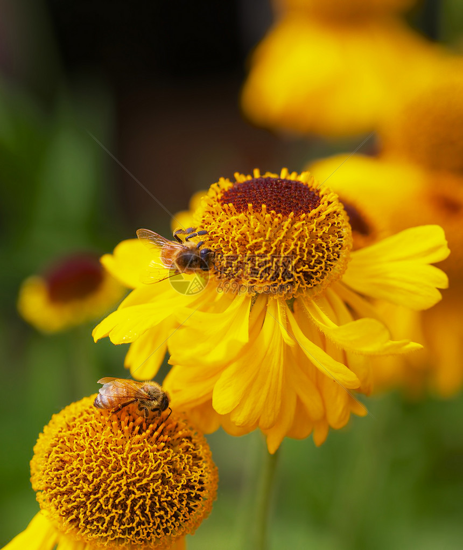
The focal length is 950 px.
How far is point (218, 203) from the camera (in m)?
0.15
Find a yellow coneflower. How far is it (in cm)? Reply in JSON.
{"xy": [274, 309], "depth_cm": 14.2}
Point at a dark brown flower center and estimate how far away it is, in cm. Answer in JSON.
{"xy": [272, 195], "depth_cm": 14.3}
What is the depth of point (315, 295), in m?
0.14
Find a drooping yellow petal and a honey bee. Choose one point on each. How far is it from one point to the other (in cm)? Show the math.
Drooping yellow petal: at (255, 377), depth ≈ 13.4 cm
Honey bee: at (177, 252), depth ≈ 14.3 cm
Difference across the image ≈ 2.1 cm
Depth difference = 14.3 − 13.4 = 0.9 cm
Total distance = √(difference across the image² + depth difference²) = √(2.1² + 0.9²) = 2.3 cm
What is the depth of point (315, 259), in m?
0.14
